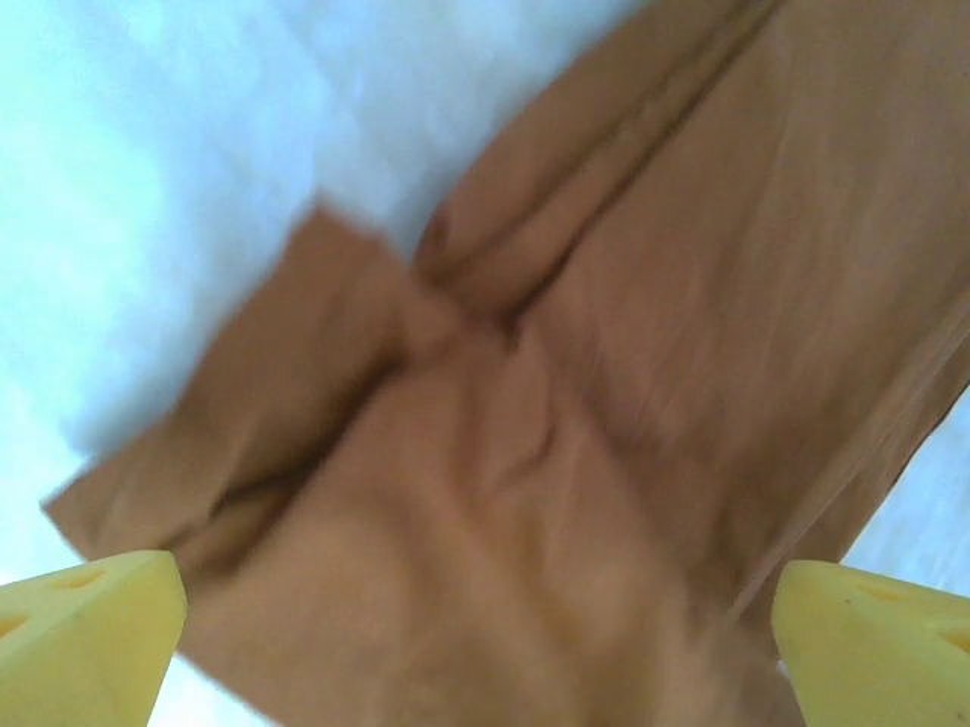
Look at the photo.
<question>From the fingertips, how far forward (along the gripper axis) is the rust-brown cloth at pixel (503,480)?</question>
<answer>93 mm</answer>
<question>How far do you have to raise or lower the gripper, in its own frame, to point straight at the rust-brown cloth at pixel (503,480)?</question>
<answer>down 49 mm</answer>
